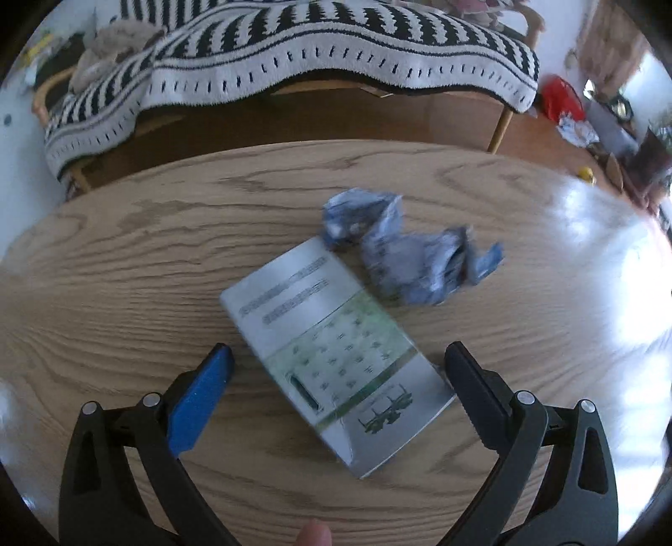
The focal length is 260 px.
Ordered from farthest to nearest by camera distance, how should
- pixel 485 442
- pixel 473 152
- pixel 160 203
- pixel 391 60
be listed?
pixel 391 60 > pixel 473 152 > pixel 160 203 > pixel 485 442

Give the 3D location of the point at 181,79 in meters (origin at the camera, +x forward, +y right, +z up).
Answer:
(0.380, -0.352, 0.436)

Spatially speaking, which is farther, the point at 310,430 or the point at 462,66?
the point at 462,66

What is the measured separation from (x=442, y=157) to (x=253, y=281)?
156 millimetres

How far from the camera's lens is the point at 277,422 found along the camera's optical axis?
100mm

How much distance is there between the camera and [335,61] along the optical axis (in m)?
0.438

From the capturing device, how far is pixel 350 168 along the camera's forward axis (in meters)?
0.159

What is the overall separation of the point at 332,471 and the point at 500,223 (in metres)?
0.172

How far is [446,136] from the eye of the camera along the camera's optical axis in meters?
0.877

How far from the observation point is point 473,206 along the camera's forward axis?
149 mm

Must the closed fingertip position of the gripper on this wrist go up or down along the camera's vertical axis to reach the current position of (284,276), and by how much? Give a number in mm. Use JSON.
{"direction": "up", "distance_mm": 33}

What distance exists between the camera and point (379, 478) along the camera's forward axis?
8.9cm

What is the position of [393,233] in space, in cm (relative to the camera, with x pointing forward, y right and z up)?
(10.9, 2.4, 1.7)

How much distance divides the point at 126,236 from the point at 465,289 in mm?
227

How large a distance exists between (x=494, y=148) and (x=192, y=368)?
1090 mm

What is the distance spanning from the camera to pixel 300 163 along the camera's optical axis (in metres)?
0.162

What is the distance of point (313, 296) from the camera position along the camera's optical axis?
0.365ft

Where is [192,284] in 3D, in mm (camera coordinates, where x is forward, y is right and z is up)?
(127, -80, -7)

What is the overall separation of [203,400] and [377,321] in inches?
3.06

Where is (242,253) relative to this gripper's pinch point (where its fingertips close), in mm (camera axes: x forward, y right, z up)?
(4, -52, 45)

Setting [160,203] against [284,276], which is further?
[160,203]

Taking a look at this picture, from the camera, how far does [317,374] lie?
9.7cm

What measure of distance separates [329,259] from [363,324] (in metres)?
0.034

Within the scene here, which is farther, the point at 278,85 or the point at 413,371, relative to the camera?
the point at 278,85

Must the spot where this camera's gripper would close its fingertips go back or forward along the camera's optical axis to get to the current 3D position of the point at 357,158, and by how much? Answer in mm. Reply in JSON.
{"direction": "forward", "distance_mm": 33}

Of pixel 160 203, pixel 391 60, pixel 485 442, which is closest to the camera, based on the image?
pixel 485 442

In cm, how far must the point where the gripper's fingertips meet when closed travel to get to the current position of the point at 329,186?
9.0
